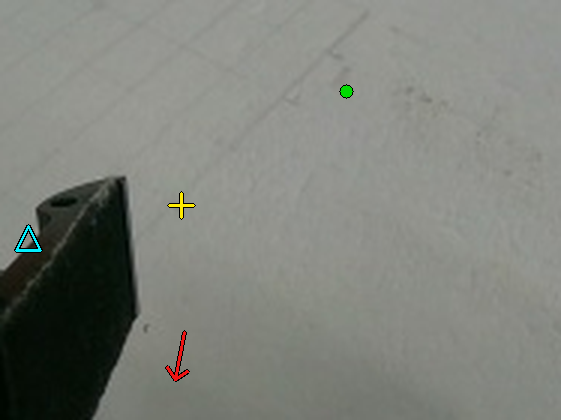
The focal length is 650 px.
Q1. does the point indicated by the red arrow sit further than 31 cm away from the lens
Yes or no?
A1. No.

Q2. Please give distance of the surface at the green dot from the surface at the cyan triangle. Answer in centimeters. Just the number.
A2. 9.8

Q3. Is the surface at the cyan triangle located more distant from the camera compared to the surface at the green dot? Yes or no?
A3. No.

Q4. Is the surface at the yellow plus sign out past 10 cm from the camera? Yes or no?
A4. Yes.

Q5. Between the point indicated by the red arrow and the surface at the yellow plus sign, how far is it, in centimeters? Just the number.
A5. 4.7

